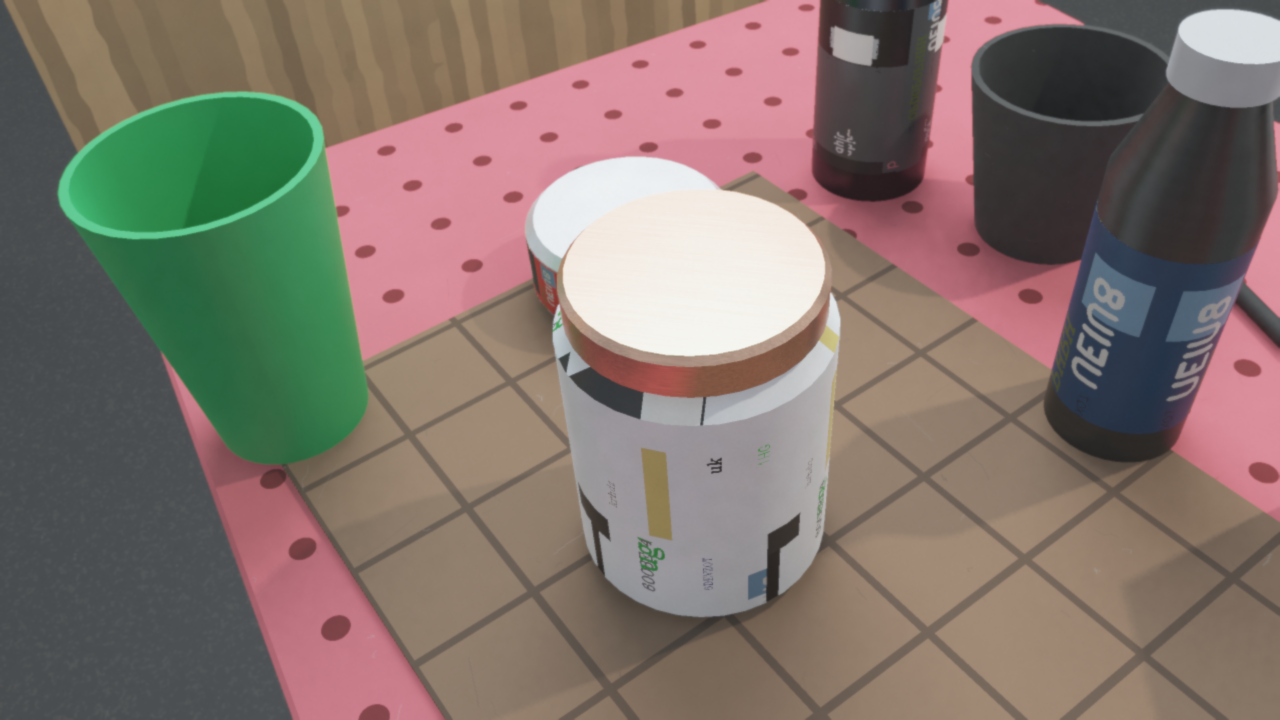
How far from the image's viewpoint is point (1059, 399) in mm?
388

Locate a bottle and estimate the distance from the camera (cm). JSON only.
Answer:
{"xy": [1170, 243], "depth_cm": 32.1}

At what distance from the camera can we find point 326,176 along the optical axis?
0.36m

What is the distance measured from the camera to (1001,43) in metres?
0.46

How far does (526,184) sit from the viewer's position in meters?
0.53

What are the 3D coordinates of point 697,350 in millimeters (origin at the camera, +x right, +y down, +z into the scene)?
(14, -2, 274)

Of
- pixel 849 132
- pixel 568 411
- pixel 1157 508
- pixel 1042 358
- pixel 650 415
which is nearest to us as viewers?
pixel 650 415

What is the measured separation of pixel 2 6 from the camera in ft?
7.73

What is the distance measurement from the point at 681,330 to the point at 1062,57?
279mm

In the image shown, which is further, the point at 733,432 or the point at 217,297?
the point at 217,297

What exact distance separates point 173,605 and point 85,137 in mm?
700

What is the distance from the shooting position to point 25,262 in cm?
168.8

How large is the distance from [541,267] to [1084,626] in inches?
9.23

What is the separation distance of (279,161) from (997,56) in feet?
0.95

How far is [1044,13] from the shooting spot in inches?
24.50

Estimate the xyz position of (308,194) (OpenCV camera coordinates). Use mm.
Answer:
(-103, -52, 344)

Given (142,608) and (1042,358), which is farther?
(142,608)

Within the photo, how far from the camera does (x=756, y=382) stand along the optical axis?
11.06 inches
